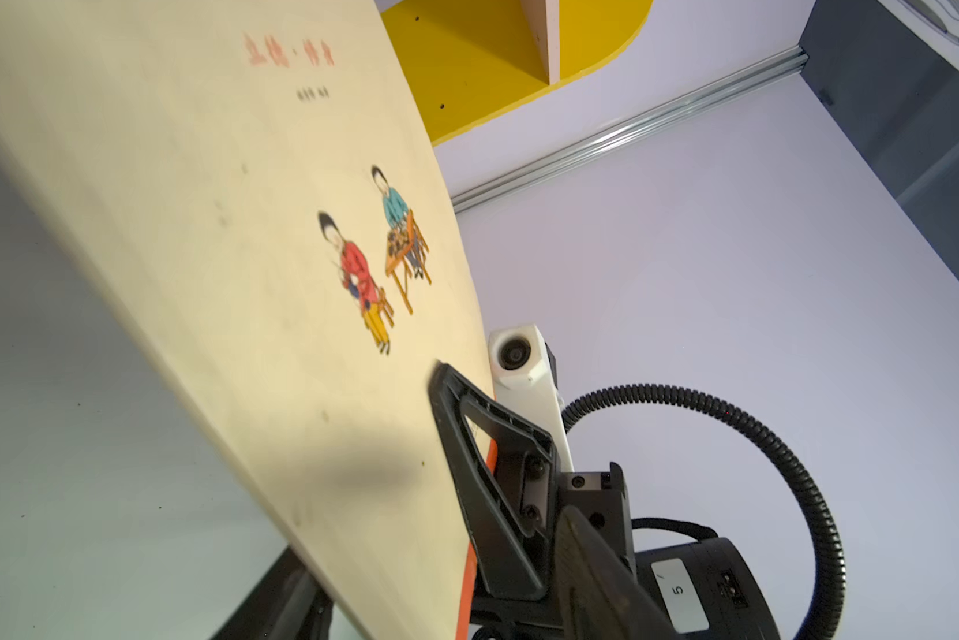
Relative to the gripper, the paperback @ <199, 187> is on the left.
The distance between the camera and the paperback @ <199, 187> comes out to 5.8 cm.
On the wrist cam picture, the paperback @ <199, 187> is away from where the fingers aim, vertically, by 7.6 cm up.
